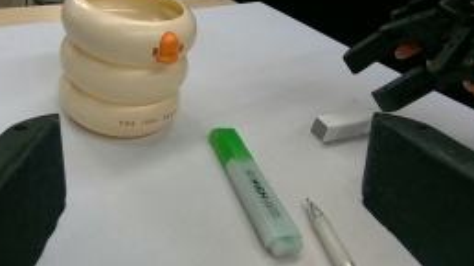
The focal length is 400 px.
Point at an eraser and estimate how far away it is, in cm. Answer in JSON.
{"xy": [337, 127], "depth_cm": 37.3}
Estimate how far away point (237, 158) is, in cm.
30.9
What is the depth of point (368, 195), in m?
0.097
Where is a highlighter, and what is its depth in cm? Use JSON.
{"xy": [274, 226], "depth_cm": 25.7}
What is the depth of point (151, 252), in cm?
23.8
